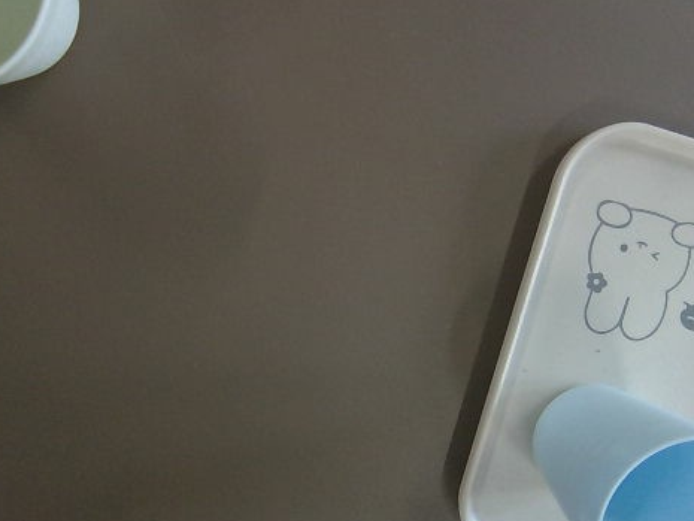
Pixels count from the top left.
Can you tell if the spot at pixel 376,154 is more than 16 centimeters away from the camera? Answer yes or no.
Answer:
yes
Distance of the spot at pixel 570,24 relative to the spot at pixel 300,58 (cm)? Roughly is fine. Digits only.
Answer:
12
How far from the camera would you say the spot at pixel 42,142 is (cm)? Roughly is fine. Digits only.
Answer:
28
